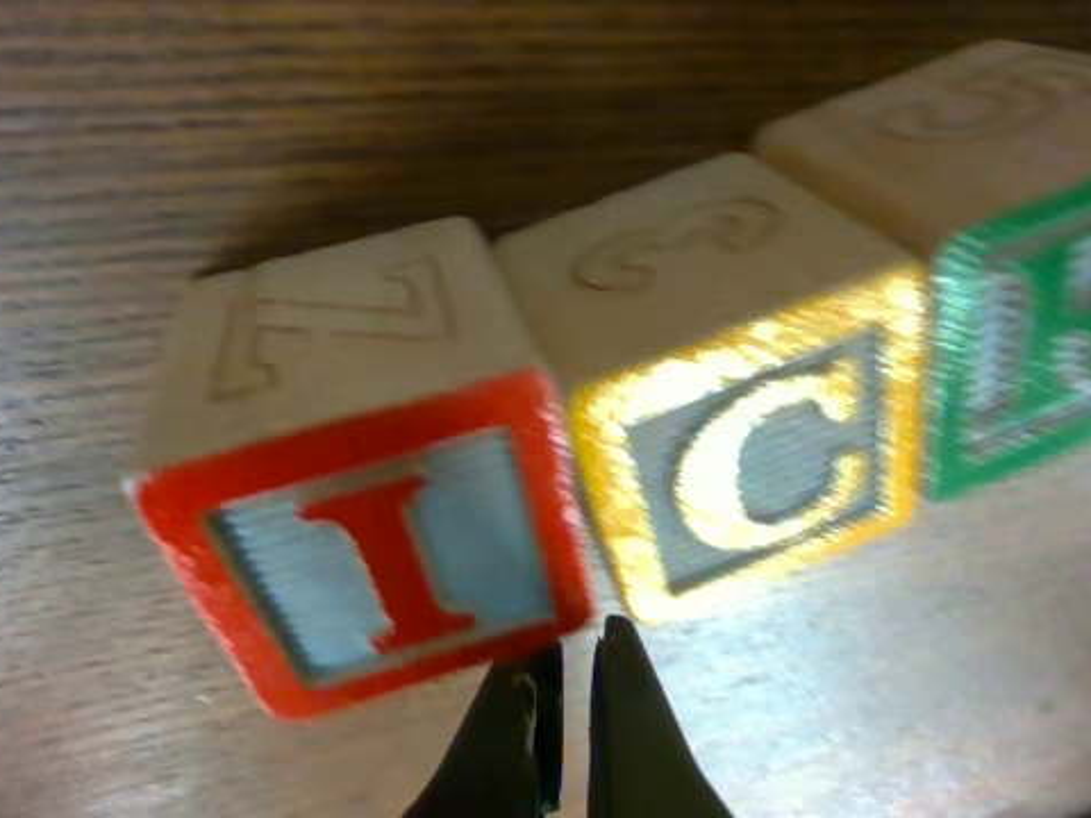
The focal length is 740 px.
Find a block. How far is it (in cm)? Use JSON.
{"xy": [353, 478], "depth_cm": 5.1}
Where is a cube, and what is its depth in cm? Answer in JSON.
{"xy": [1060, 169], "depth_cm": 5.6}
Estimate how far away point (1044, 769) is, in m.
0.202
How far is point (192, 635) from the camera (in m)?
0.098
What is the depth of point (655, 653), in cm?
12.6
